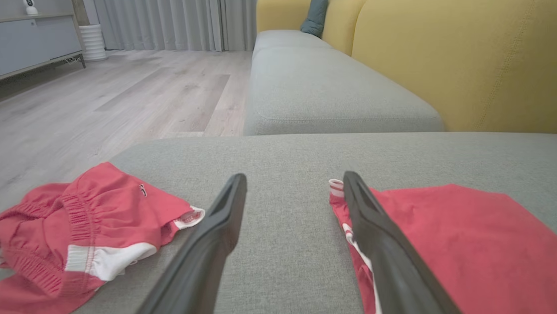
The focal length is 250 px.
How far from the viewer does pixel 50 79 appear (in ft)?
7.093

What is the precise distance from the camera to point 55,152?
3.691ft

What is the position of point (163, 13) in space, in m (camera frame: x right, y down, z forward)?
(-1.520, -1.900, 3.283)

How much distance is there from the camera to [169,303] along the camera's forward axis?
5.6 centimetres

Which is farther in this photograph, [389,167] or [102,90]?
[102,90]

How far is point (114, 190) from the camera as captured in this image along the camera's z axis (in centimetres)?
25.8

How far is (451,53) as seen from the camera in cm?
68.7

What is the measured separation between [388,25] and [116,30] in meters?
3.691

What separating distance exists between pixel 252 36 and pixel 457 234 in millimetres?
3765

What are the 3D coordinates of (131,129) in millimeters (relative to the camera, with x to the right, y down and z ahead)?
(-781, -147, 1336)

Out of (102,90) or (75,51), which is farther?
(75,51)

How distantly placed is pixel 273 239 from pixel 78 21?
355.6 cm

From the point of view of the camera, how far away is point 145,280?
217 mm

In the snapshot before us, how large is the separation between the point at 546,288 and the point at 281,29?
9.327ft

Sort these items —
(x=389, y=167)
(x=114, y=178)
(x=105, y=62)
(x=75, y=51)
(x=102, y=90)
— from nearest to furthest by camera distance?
(x=114, y=178) < (x=389, y=167) < (x=102, y=90) < (x=75, y=51) < (x=105, y=62)

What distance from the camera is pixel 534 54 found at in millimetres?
505

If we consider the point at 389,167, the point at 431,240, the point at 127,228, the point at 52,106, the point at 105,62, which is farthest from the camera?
the point at 105,62

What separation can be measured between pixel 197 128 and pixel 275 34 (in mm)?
1325

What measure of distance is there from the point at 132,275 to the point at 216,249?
0.658ft

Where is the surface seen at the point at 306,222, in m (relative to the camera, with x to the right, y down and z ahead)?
(0.031, 0.071, 0.263)

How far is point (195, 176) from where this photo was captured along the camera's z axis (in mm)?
346

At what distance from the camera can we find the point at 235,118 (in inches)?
57.64

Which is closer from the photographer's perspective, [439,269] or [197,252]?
[197,252]
